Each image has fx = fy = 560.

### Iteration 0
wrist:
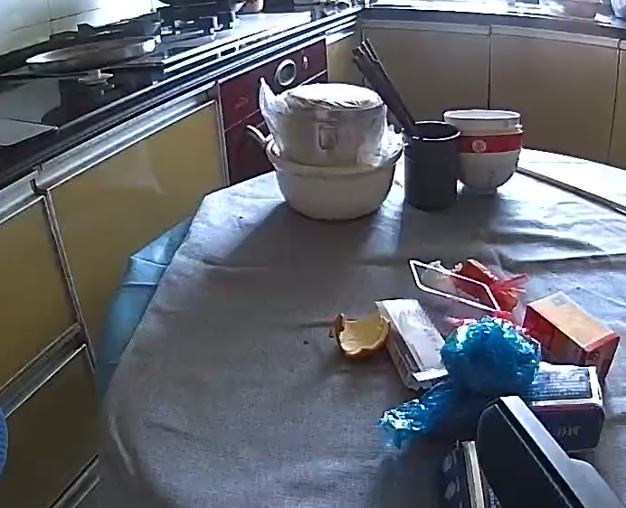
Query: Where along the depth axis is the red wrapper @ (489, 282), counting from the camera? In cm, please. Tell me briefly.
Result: Maybe 53.0 cm.

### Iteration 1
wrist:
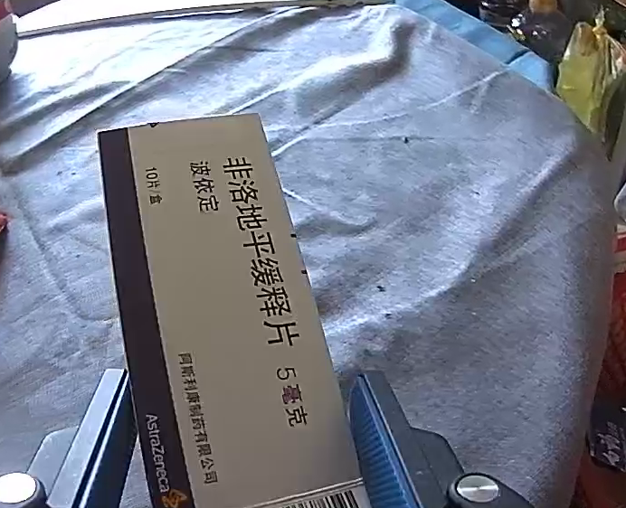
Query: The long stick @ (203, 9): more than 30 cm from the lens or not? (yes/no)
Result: yes
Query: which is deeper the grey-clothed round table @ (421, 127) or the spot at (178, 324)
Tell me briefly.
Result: The grey-clothed round table @ (421, 127) is further away.
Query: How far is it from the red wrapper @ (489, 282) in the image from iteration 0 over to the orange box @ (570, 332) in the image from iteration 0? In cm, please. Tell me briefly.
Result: Roughly 11.6 cm in a straight line.
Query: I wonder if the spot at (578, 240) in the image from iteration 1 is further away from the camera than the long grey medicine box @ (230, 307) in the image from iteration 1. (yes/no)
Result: yes
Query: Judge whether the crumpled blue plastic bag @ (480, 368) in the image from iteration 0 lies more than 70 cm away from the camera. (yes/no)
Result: no
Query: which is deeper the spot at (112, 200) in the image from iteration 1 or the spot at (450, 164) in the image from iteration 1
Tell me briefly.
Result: Probably the spot at (450, 164) in the image from iteration 1.
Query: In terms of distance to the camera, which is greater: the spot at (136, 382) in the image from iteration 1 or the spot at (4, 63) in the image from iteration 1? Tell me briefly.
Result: My answer is the spot at (4, 63) in the image from iteration 1.
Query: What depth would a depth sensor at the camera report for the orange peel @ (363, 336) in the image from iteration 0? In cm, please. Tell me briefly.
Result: Estimated at 49.3 cm.
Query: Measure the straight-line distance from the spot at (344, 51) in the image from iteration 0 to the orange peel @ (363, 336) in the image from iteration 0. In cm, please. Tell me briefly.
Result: Close to 127.8 cm.
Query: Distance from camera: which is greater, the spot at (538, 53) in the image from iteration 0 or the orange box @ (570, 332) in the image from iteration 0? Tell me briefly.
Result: That would be the spot at (538, 53) in the image from iteration 0.
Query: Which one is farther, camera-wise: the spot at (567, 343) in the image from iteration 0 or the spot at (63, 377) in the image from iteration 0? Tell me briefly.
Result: The spot at (63, 377) in the image from iteration 0 is further away.
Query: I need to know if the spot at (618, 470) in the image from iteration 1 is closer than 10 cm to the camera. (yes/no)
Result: no
